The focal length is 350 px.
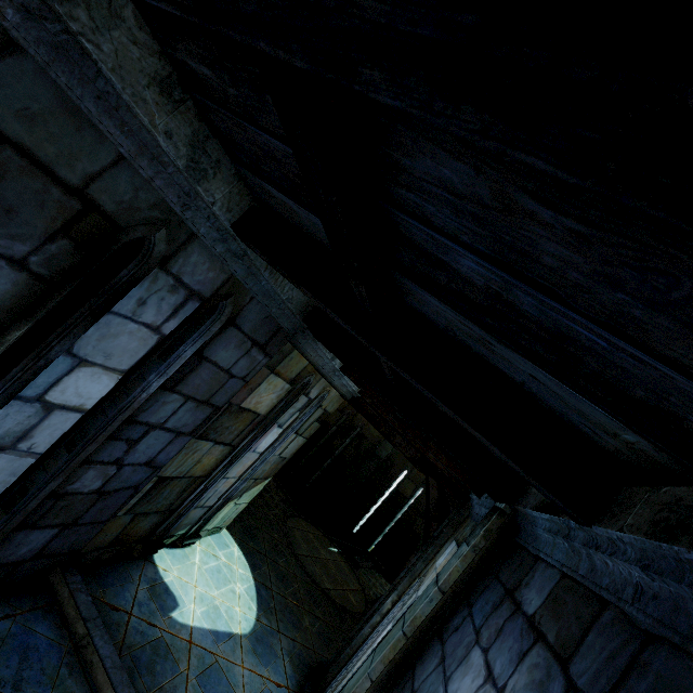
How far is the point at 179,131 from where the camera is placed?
6.72 ft

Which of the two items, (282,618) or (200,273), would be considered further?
(282,618)

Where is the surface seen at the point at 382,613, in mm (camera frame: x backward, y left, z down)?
(-5777, -605, 4450)

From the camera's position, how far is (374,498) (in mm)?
14695

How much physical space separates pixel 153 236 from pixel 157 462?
288 centimetres

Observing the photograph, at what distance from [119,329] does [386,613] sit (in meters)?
6.03

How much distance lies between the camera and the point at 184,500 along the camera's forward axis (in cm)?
524

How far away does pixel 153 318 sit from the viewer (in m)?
2.88

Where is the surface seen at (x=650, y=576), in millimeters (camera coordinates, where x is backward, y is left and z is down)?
(-1143, -1002, 759)

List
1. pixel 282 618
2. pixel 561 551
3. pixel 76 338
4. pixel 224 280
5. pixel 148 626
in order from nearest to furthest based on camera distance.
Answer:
pixel 561 551 < pixel 76 338 < pixel 224 280 < pixel 148 626 < pixel 282 618

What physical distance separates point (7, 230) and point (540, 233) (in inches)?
101

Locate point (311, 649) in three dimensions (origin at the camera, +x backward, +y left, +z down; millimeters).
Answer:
(-6531, 663, 5705)

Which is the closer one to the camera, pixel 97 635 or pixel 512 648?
pixel 512 648

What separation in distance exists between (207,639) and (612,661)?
570 cm

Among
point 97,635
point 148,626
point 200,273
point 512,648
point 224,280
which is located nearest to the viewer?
point 512,648

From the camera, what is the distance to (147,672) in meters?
3.96

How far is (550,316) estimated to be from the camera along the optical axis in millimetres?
1121

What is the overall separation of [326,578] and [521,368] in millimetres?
10101

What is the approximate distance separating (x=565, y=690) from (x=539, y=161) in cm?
170

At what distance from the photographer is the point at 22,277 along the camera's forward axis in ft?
6.79

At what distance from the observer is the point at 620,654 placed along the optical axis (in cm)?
112

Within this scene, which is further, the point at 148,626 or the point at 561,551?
the point at 148,626

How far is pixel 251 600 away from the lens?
6.34m
